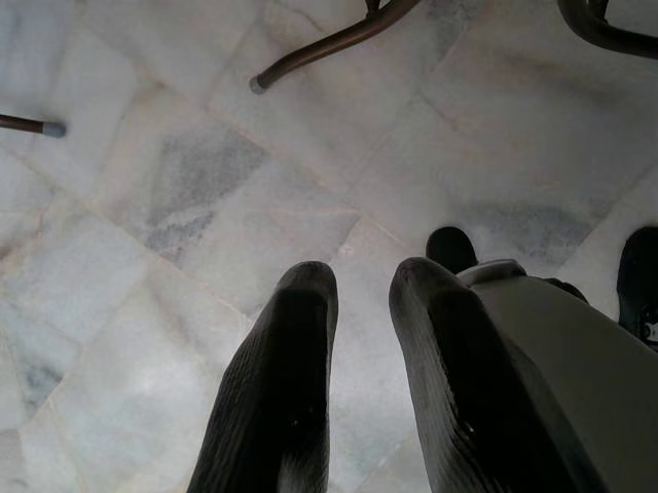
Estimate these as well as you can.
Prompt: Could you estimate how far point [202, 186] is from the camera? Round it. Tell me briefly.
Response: About 0.71 m.

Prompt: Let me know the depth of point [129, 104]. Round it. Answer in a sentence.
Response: It's 0.73 m away.

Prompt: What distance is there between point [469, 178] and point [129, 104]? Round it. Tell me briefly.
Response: Approximately 0.59 m.

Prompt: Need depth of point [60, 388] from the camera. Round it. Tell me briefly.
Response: About 0.79 m from the camera.

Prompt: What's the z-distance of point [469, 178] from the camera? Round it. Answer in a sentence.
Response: I'd estimate 0.63 m.

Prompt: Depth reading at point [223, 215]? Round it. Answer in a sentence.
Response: It's roughly 0.71 m from the lens.

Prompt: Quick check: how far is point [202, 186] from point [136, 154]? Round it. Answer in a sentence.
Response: The distance is about 0.14 m.

